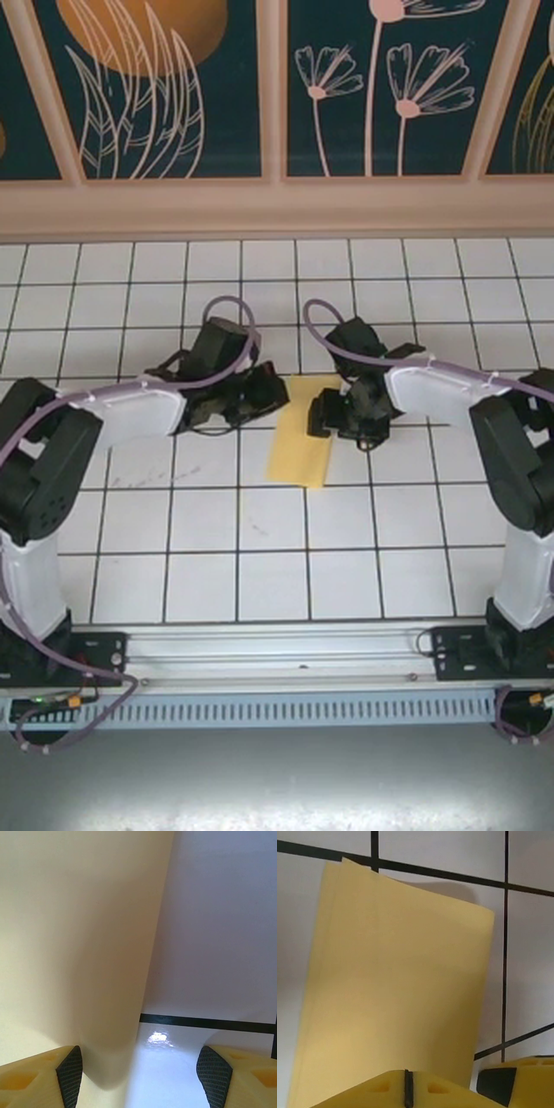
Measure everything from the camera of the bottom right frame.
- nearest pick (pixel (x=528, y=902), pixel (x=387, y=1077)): pixel (x=387, y=1077)
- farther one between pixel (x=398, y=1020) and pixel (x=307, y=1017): pixel (x=398, y=1020)
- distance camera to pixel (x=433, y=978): 166 mm
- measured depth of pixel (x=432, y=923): 163 mm
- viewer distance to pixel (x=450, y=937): 172 mm
